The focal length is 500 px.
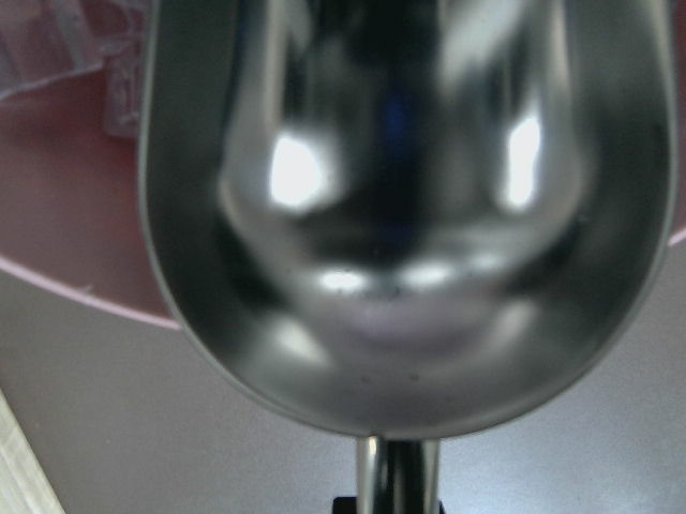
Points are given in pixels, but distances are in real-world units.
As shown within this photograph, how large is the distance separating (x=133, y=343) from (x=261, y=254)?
12.8cm

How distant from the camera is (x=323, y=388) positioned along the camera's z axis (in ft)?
0.348

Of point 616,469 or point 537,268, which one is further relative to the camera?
point 616,469

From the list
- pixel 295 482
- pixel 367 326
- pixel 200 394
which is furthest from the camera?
pixel 295 482

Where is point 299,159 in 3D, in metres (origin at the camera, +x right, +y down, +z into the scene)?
(-0.011, -0.023, 0.118)

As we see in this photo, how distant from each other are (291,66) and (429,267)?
5.7 cm

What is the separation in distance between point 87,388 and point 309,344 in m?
0.162

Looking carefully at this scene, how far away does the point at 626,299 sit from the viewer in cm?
11.8

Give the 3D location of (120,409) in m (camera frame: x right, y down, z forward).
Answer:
(-0.105, 0.072, 0.232)

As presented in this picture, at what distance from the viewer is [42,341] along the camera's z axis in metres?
0.209

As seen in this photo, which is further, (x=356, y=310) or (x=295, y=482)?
(x=295, y=482)

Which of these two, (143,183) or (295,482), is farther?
(295,482)

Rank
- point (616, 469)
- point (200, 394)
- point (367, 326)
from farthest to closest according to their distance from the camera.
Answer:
point (616, 469) → point (200, 394) → point (367, 326)

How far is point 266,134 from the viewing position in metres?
0.118

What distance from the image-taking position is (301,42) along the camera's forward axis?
0.377 ft

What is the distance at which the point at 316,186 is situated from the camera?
11.7cm

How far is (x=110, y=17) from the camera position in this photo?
0.145 metres

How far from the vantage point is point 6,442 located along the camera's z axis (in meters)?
0.219

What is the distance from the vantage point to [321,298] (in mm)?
114

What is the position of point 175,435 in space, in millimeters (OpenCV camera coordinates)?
(-83, 89, 244)

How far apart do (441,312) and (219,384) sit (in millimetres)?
151

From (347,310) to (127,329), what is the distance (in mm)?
137

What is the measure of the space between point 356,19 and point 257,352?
0.256ft
